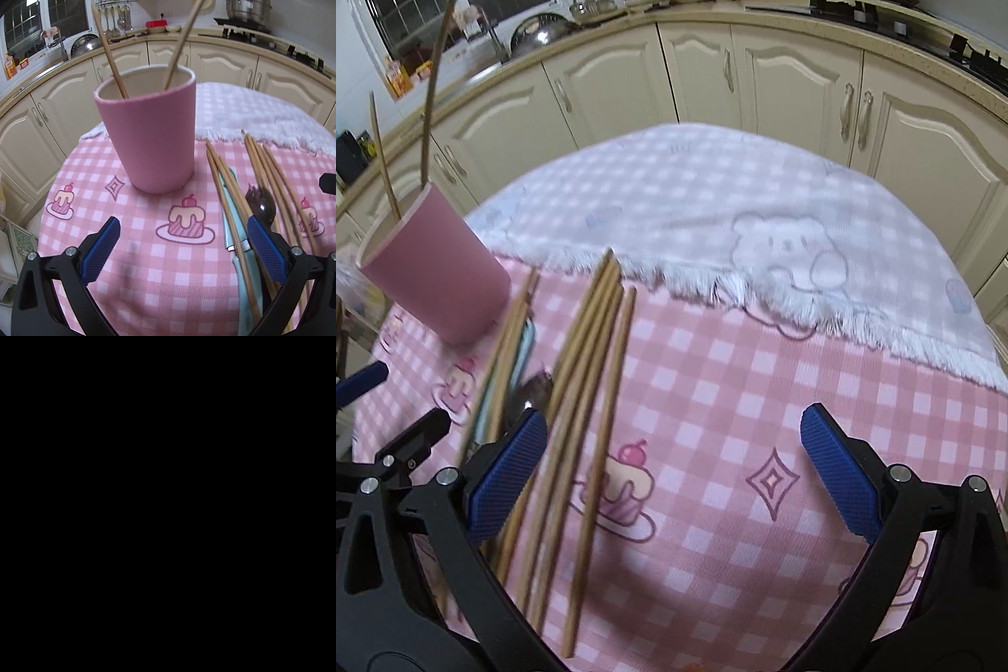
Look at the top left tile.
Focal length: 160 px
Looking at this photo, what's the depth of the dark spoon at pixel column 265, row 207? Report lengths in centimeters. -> 14.0 cm
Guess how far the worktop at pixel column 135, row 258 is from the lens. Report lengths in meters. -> 0.129 m
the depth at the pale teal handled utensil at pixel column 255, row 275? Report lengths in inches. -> 3.9 in
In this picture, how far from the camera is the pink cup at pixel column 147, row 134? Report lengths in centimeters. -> 10.9 cm
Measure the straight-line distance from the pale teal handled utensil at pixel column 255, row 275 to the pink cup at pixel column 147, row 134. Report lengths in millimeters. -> 147 mm
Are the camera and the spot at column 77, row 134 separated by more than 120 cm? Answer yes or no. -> No
